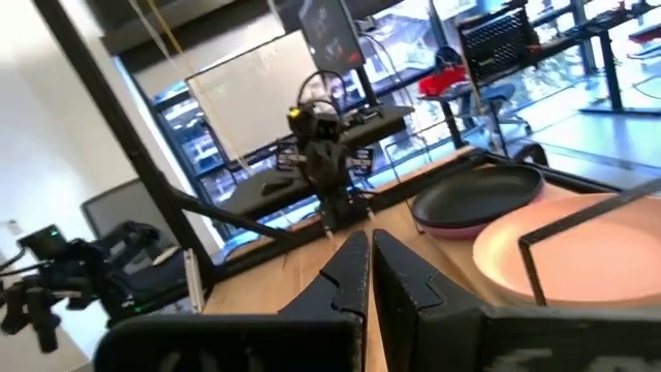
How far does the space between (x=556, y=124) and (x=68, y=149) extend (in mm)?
4449

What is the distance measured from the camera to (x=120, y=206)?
2.28 meters

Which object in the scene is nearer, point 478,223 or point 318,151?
point 478,223

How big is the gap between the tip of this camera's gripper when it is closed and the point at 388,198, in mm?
723

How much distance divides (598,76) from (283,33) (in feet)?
11.09

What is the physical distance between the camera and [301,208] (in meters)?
1.14

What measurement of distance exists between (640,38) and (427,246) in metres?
4.28

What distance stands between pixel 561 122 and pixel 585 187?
3.29m

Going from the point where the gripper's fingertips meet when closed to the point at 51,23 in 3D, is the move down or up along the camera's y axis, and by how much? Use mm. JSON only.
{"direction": "up", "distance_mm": 327}

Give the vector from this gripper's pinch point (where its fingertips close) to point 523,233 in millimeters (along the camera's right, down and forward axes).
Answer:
(220, 38, 307)

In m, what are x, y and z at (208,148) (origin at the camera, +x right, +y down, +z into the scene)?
(-1.413, -0.424, 3.627)

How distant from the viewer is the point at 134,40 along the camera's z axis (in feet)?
10.62

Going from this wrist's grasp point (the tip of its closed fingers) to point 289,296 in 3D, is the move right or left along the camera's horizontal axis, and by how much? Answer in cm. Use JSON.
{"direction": "left", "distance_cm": 10.0}

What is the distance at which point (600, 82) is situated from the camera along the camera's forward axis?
351.4 cm

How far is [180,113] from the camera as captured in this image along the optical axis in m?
3.52

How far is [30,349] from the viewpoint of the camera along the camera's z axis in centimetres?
244.1

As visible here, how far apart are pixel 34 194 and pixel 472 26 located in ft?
10.82

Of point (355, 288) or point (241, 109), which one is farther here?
point (241, 109)

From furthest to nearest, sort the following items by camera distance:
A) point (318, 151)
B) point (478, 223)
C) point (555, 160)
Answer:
point (555, 160) → point (318, 151) → point (478, 223)

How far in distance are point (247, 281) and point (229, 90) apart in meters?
2.91

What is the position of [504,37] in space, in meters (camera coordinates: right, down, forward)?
(1.099, -0.990, 2.201)

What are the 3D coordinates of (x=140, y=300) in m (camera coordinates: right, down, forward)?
(-0.503, 0.287, 0.847)

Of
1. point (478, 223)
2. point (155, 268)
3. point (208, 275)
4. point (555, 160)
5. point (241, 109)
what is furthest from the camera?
point (241, 109)

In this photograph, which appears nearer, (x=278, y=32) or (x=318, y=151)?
(x=318, y=151)

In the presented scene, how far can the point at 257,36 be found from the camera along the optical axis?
336.8 cm

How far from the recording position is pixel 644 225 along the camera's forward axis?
0.34 metres

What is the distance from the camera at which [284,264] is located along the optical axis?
0.76 meters
